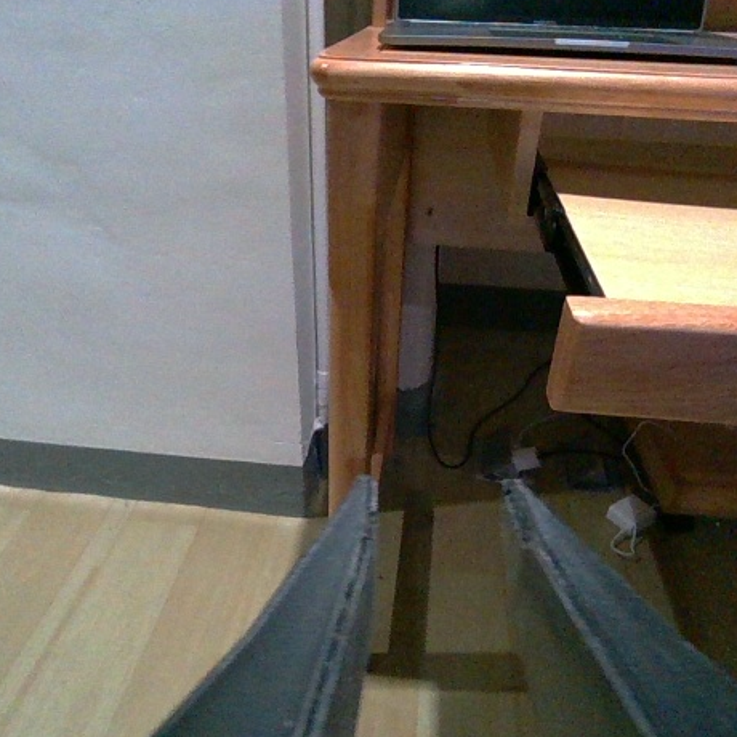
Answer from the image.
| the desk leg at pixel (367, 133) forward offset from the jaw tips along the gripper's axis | 0.383 m |
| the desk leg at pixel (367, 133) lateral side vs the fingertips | left |
